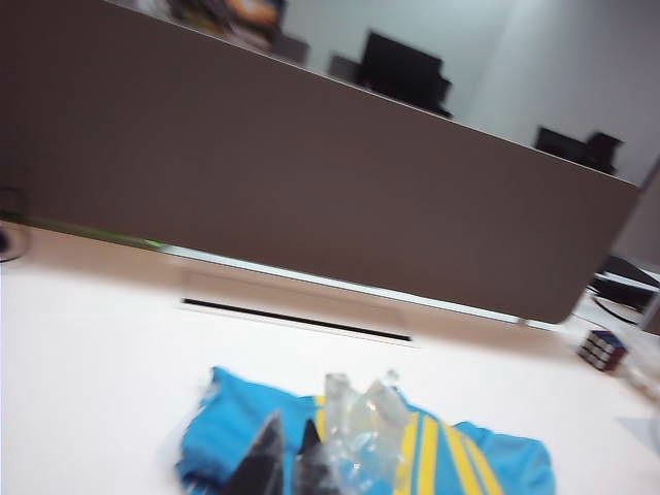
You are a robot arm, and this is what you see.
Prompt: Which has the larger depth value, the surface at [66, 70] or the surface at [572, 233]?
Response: the surface at [572, 233]

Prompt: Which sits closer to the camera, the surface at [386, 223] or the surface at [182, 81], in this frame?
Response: the surface at [182, 81]

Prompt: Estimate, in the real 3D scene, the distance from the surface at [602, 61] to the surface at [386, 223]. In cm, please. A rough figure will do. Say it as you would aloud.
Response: three hundred eight centimetres

